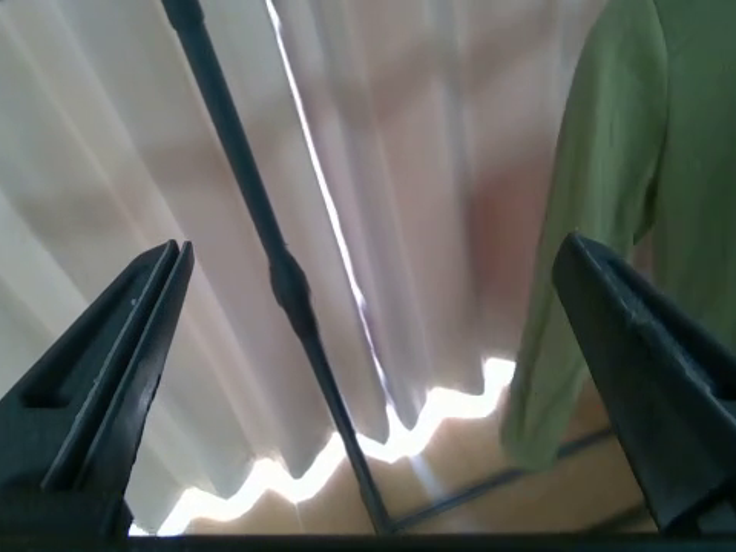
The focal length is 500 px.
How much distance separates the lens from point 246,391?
0.901m

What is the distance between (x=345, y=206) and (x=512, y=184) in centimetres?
28.8

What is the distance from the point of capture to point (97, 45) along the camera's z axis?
50.7cm

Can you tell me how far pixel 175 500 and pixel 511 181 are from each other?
0.930 metres

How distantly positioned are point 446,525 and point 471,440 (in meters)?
0.189

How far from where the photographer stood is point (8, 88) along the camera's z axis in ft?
1.641

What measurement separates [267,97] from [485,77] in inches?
12.05

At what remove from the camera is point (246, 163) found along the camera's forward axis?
0.480 meters

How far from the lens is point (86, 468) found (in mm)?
105

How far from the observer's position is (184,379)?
0.830 meters

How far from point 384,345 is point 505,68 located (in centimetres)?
52.1

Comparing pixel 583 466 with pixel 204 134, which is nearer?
pixel 204 134

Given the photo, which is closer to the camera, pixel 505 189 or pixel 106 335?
pixel 106 335

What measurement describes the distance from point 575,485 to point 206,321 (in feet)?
2.643

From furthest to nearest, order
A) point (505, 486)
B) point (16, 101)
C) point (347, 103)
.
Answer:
point (505, 486)
point (347, 103)
point (16, 101)

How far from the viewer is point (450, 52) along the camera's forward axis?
66.0 centimetres

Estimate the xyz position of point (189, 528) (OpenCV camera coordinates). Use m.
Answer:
(-0.403, 0.569, 1.083)

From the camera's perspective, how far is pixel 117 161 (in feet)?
1.925

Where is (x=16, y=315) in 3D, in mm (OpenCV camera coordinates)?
(-495, 55, 658)

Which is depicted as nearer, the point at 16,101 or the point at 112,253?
the point at 16,101

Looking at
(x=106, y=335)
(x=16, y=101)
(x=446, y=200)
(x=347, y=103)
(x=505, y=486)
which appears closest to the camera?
(x=106, y=335)

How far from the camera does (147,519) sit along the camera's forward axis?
1041 millimetres

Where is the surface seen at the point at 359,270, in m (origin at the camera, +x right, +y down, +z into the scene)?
(-0.015, -0.010, 0.827)
